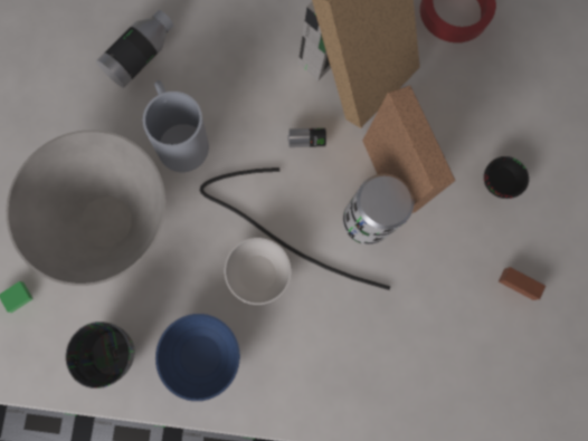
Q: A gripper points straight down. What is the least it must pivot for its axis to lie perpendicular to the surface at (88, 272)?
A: 61 degrees
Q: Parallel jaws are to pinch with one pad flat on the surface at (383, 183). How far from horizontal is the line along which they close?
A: 90 degrees
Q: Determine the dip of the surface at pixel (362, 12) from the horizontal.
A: 66 degrees
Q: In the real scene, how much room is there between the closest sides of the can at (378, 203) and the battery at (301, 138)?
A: 8.1 centimeters
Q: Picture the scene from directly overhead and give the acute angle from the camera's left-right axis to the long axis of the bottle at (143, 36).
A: 50 degrees
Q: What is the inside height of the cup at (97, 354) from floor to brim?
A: 7.5 centimeters
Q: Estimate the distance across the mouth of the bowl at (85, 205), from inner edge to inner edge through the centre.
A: 18.3 centimeters
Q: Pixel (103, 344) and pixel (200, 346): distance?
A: 12.5 centimeters
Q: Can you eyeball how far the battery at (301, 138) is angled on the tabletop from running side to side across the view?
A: 2 degrees
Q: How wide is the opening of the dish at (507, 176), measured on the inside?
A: 5.0 centimeters
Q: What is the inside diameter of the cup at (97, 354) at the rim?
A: 7.2 centimeters
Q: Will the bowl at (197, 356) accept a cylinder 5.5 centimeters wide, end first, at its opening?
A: yes
